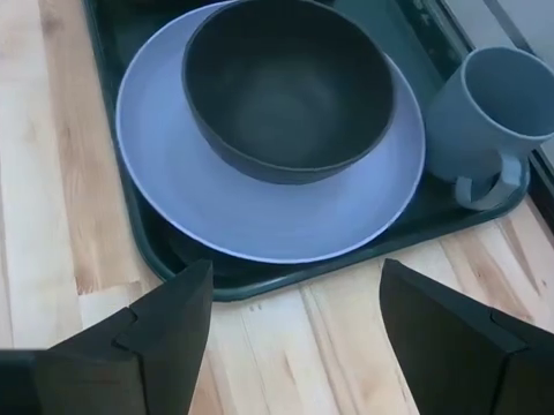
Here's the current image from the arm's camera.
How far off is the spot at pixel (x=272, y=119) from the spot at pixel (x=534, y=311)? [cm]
roughly 27.1cm
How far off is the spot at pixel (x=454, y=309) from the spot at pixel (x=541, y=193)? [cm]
roughly 34.9cm
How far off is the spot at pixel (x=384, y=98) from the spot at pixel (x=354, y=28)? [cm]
roughly 6.3cm
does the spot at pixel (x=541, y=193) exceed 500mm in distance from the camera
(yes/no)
no
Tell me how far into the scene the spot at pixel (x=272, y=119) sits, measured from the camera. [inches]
roughly 12.4in
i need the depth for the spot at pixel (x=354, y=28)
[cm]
roughly 28.7cm
